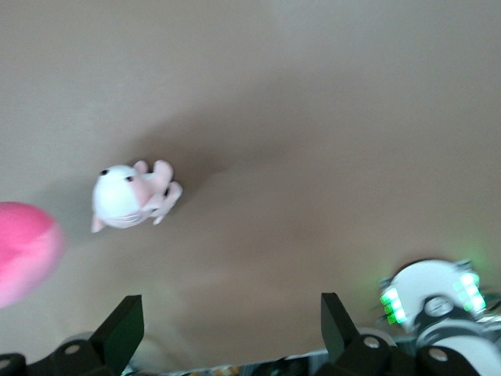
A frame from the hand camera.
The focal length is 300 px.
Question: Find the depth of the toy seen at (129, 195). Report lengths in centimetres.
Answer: about 52.0 cm

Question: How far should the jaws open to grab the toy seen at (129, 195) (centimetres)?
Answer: about 10.5 cm

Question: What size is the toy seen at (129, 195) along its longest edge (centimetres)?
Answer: about 18.1 cm

